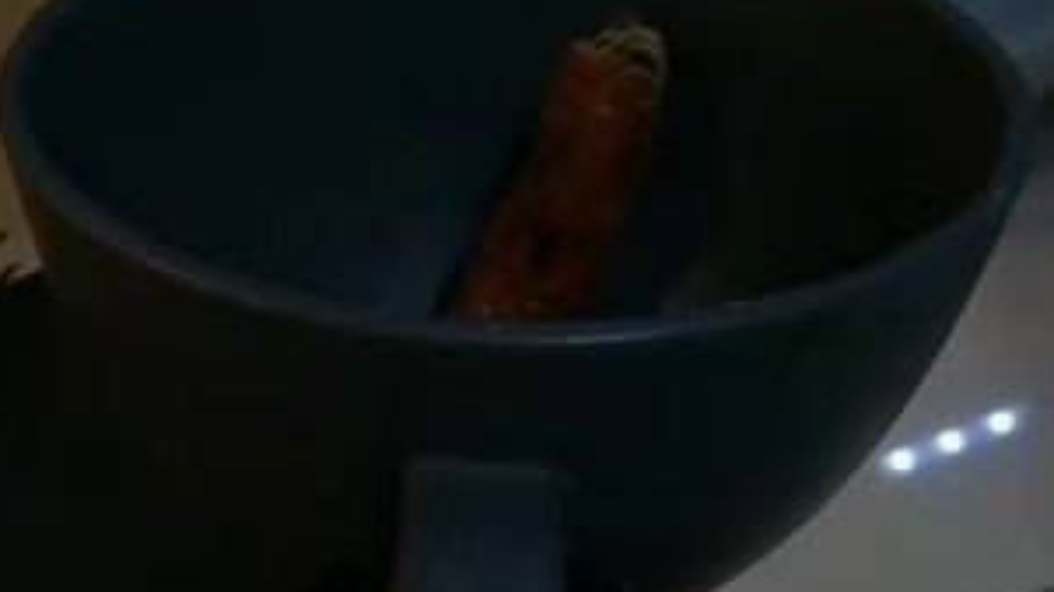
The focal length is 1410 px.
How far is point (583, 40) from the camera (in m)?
0.171
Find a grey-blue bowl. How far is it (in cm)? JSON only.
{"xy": [302, 155], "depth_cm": 17.3}
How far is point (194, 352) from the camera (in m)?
0.103
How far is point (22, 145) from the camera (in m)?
0.119
